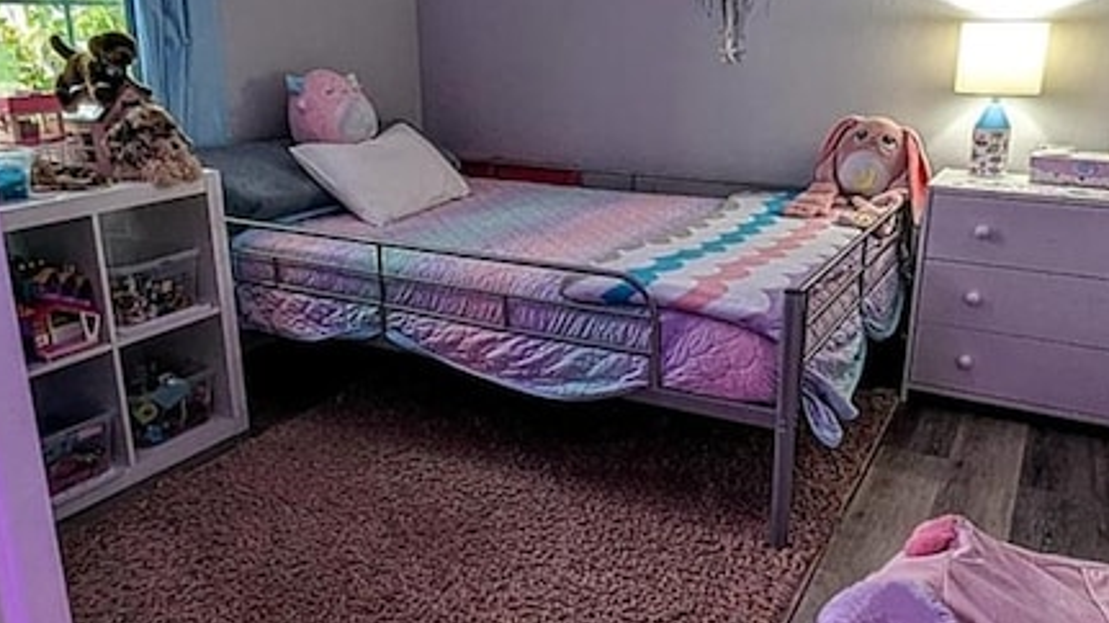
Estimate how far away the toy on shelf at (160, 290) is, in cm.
264.5
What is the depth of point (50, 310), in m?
2.35
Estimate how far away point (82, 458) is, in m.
2.42
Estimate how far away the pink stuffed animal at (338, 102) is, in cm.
333.0
